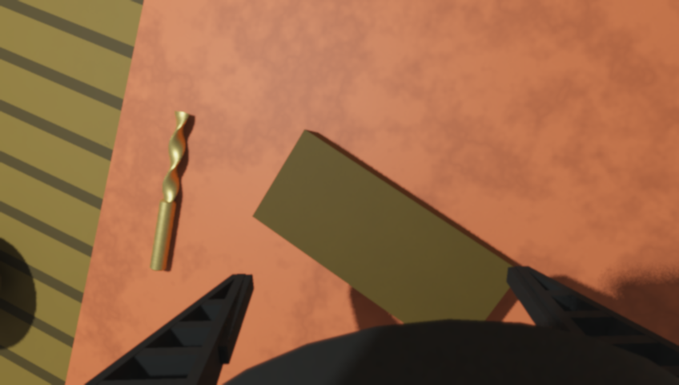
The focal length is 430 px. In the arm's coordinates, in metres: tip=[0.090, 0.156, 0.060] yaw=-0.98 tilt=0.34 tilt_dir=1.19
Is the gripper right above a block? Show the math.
Block: at (381, 237)
Going straight down, the gripper lands at: (390, 253)
Gap right in the picture ≈ -0.003 m
Gap up in the picture ≈ 0.007 m
Picture right, in the arm's axes = (cos(yaw), sin(yaw)) = (cos(-0.98), sin(-0.98)) = (0.557, -0.830)
Picture up, in the arm's axes = (-sin(yaw), cos(yaw)) = (0.830, 0.557)
Move = gap right · picture right + gap up · picture up = -0.003 · (0.557, -0.830) + 0.007 · (0.830, 0.557) = (0.004, 0.006) m
New position = tip + move = (0.090, 0.156) + (0.004, 0.006) = (0.094, 0.162) m
Distance to move = √(0.004² + 0.006²) = 0.007 m
Lined up (within 0.02 m)? 0.007 < 0.02, so yes
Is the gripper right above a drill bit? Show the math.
Drill bit: at (168, 196)
Going straight down, the gripper lands at: (390, 253)
Gap right in the picture ≈ -0.099 m
Gap up in the picture ≈ 0.021 m
Picture right, in the arm's axes = (cos(yaw), sin(yaw)) = (cos(-0.98), sin(-0.98)) = (0.557, -0.830)
Picture up, in the arm's axes = (-sin(yaw), cos(yaw)) = (0.830, 0.557)
Move = gap right · picture right + gap up · picture up = -0.099 · (0.557, -0.830) + 0.021 · (0.830, 0.557) = (-0.038, 0.094) m
New position = tip + move = (0.090, 0.156) + (-0.038, 0.094) = (0.052, 0.250) m
Distance to move = √((-0.038)² + 0.094²) = 0.101 m
Lined up (within 0.02 m)? 0.101 ≥ 0.02, so no
